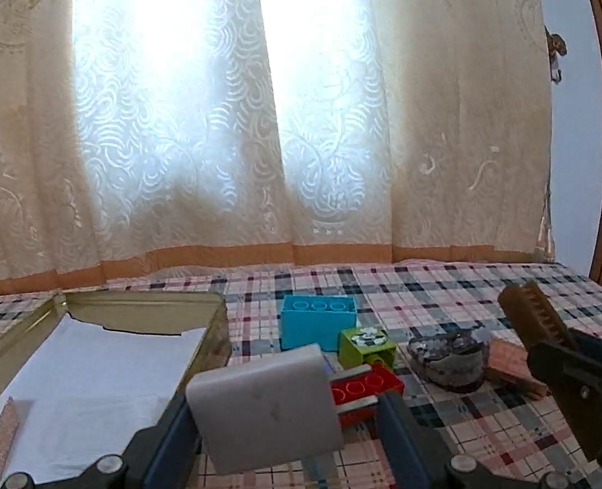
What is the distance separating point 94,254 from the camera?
430 mm

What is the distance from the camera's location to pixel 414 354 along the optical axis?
247mm

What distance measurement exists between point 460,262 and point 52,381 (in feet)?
1.84

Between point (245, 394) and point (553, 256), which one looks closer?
point (245, 394)

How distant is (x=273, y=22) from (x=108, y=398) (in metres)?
0.45

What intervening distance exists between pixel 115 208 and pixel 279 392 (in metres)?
0.41

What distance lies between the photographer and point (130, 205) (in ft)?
1.41

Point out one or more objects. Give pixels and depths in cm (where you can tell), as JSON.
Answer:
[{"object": "green block", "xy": [365, 346], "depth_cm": 24.4}, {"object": "gold tin", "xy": [206, 311]}, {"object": "white adapter block", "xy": [265, 410], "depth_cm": 9.7}]

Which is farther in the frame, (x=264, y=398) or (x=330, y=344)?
(x=330, y=344)

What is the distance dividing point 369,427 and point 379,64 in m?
0.42

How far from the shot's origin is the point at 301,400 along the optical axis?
0.10 meters

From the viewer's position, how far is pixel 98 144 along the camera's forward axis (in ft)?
1.23

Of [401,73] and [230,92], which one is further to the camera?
[401,73]

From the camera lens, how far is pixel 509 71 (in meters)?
0.42

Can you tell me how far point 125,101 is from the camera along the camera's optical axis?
1.260ft

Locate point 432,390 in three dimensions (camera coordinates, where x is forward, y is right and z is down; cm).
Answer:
(23.5, 10.4, 10.9)

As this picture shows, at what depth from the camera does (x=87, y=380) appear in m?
0.23

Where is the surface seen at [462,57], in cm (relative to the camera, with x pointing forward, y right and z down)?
(40.8, 23.3, -28.4)
